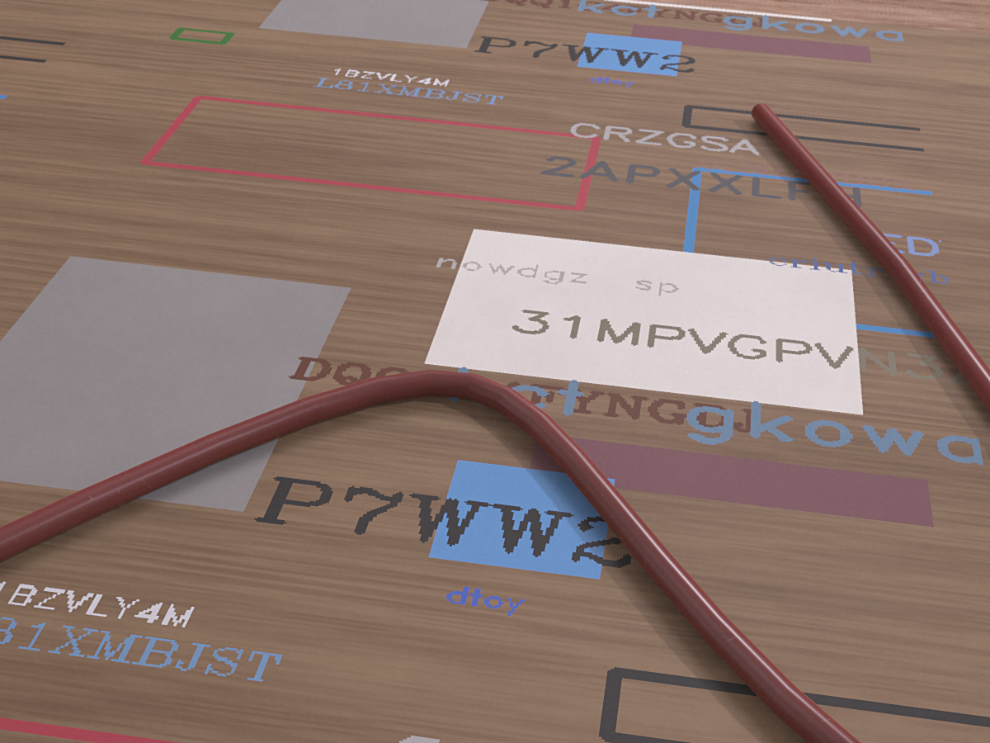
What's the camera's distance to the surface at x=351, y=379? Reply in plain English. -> It's about 430 mm away.
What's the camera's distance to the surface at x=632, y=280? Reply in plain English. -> It's about 486 mm away.
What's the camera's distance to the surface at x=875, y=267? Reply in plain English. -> It's about 500 mm away.
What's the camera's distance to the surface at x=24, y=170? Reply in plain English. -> It's about 530 mm away.
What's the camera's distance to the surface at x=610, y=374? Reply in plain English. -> It's about 439 mm away.
